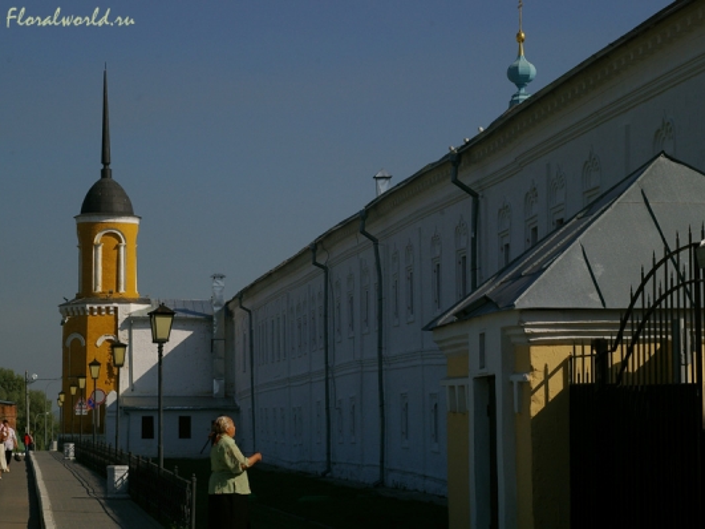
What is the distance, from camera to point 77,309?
70581mm

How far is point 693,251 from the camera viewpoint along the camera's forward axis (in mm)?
8896

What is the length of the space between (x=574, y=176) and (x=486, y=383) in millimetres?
10862

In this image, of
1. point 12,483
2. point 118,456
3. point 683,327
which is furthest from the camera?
point 12,483

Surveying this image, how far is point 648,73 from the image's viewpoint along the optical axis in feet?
64.9

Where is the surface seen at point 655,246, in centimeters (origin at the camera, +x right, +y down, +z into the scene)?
(245, -14, 1171)

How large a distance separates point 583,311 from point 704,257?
3.00 m

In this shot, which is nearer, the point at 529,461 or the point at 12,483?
the point at 529,461

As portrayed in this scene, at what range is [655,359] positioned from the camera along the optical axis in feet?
30.9

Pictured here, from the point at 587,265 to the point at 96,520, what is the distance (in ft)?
35.5

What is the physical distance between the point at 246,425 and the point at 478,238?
3537cm

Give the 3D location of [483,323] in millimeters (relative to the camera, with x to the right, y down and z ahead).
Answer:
(1098, 494, 12100)

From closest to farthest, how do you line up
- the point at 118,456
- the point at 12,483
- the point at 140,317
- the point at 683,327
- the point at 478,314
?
the point at 683,327 → the point at 478,314 → the point at 118,456 → the point at 12,483 → the point at 140,317

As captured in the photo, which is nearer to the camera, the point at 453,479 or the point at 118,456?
the point at 453,479

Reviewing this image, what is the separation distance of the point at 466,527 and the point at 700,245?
5495mm

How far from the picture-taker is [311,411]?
150 feet

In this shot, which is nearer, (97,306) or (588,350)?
(588,350)

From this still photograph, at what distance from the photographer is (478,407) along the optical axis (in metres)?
12.5

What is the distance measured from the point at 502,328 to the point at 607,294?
878 millimetres

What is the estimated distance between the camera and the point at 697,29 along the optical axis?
18197 millimetres

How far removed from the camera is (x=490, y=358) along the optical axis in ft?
39.1

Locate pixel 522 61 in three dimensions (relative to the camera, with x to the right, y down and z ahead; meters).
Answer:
(4.67, -5.57, 39.84)

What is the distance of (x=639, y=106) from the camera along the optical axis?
20.2 metres
